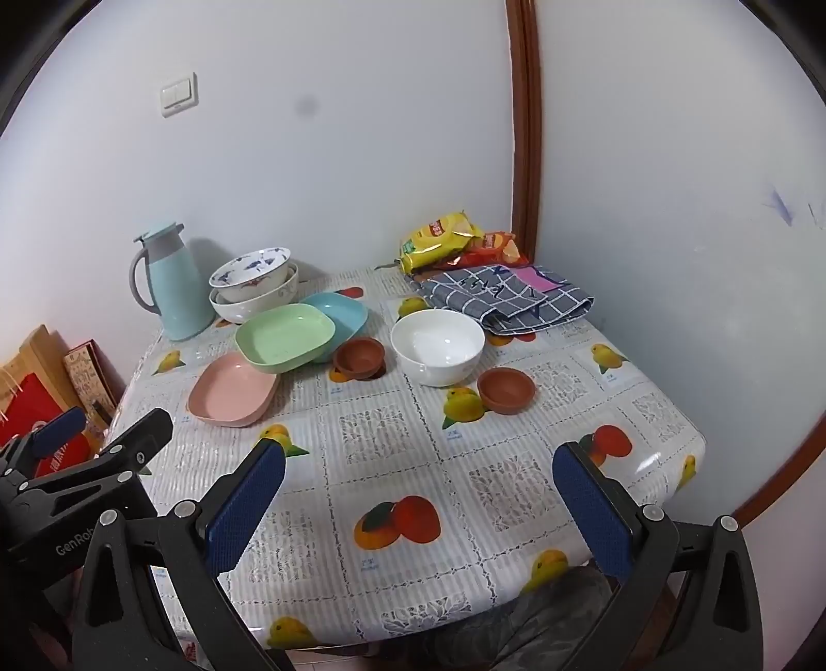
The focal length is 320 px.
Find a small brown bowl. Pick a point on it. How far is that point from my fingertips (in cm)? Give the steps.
Where the fingertips would meet: at (422, 439), depth ≈ 12.9 cm
Small brown bowl: at (506, 390), depth ≈ 39.0 cm
Forward = object depth − fingertip depth = 39.0 − 12.9 = 26.1 cm
Right of the fingertips ≈ 10.8 cm
Down from the fingertips ≈ 1.2 cm
Distance = √(forward² + right² + down²) = √(26.1² + 10.8² + 1.2²) = 28.3 cm
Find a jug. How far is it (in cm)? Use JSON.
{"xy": [179, 292], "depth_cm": 49.1}
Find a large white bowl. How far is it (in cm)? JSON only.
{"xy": [251, 269], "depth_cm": 61.7}
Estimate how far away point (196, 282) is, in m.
0.529
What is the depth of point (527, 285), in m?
0.552
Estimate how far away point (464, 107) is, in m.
0.584
